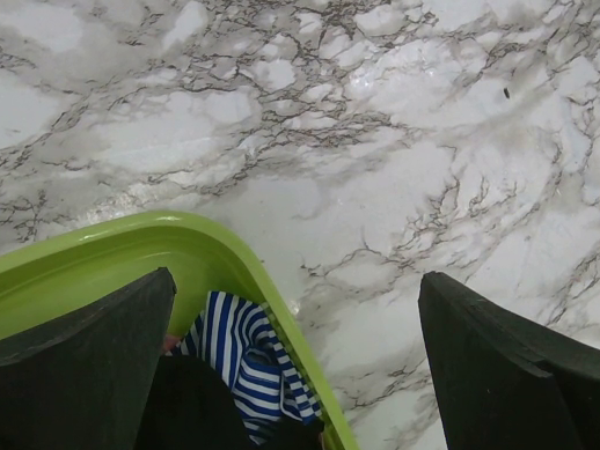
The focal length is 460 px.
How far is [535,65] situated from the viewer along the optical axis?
377 millimetres

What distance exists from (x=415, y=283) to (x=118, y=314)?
0.30 metres

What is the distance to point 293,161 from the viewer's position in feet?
1.13

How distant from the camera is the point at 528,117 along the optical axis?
380mm

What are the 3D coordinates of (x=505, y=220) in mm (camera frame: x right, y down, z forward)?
(177, -4, 383)

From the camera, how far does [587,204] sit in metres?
0.40

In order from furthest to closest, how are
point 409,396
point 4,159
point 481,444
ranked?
point 409,396 → point 4,159 → point 481,444

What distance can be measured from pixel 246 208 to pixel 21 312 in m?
0.17

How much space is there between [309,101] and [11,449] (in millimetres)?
304

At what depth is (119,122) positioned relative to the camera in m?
0.32

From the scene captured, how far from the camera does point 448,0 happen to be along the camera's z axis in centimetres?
35.7

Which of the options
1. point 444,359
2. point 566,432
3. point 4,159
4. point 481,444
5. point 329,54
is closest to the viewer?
point 566,432

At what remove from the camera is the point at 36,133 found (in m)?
0.31

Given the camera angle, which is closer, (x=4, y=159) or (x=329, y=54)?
(x=4, y=159)

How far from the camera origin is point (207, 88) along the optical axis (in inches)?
12.88

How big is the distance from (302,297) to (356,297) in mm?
44

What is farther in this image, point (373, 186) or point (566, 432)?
point (373, 186)

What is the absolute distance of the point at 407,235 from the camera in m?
0.37

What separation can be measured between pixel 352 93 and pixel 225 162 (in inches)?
4.38

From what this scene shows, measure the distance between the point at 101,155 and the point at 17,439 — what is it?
27.4 cm

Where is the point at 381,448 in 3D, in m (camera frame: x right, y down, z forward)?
(0.069, 0.189, 0.377)

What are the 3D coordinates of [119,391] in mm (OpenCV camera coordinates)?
(-43, 40, 110)

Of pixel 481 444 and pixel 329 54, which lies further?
pixel 329 54
